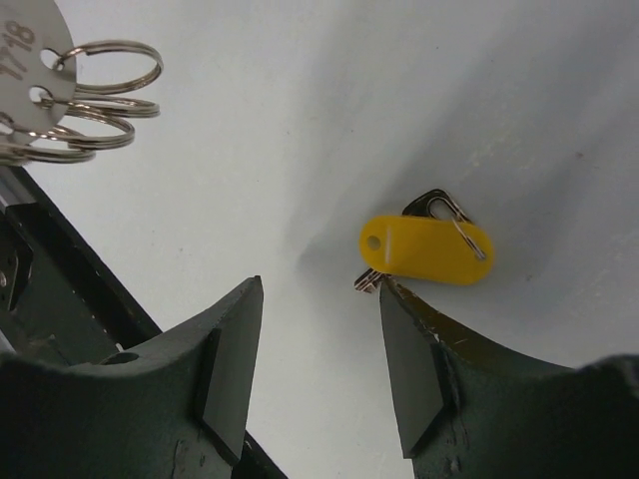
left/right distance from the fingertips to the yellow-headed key Right 3.7cm.
